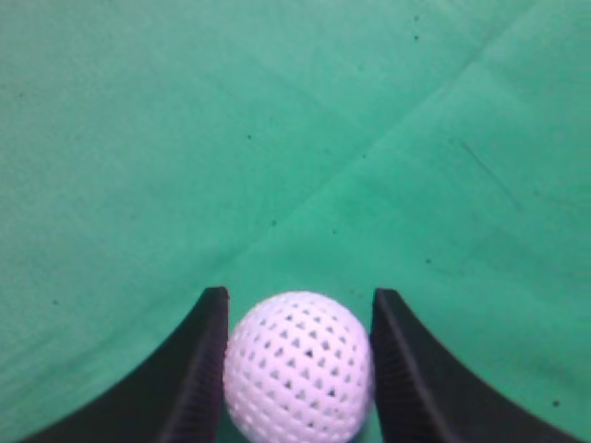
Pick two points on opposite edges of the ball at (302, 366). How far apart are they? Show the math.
Real span ≈ 3.3 cm
Edge pixels: (224, 366), (371, 366)
Apparent span = 371 - 224 = 147 px
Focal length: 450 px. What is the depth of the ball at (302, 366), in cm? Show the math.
Depth = focal length × real span / apparent span = 450 × 3.3 / 147 = 10.1 cm
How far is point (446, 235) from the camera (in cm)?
15.2
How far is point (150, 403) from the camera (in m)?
0.07
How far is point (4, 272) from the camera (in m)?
0.14
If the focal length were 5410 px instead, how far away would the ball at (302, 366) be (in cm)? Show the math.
Depth = focal length × real span / apparent span = 5410 × 3.3 / 147 = 121.4 cm
